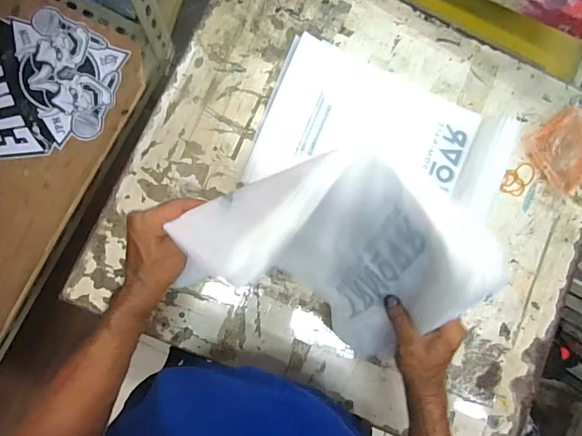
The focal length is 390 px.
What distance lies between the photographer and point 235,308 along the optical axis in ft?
1.890

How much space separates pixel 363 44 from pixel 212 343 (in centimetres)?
52.1

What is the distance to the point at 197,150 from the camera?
0.604 meters

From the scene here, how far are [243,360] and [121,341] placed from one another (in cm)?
21.3

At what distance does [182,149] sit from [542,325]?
62.1 cm

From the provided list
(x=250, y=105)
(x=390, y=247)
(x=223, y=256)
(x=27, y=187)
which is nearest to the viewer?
(x=223, y=256)

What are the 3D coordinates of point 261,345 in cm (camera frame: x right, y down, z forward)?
(-4.3, 18.8, 57.2)

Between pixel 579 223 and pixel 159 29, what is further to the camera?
pixel 579 223

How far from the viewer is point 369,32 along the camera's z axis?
646 millimetres

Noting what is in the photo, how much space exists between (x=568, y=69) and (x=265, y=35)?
53.6 cm

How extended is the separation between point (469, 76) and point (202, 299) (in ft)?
1.822

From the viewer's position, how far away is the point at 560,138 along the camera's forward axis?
62.0 centimetres

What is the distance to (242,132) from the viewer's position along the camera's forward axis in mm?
612

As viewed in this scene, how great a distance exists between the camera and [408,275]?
1.363 ft

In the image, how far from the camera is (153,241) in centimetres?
41.7

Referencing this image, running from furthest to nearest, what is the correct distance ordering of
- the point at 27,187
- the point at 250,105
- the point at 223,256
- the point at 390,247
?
1. the point at 250,105
2. the point at 27,187
3. the point at 390,247
4. the point at 223,256

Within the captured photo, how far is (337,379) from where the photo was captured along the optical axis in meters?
0.572

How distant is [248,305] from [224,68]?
364mm

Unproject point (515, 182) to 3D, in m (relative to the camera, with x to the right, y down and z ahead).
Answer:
(0.365, -0.057, 0.630)

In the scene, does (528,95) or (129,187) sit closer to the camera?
(129,187)

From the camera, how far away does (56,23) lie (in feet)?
1.861

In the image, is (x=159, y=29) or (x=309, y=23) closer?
(x=159, y=29)

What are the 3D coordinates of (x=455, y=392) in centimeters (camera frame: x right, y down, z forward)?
(25.2, 26.8, 58.3)
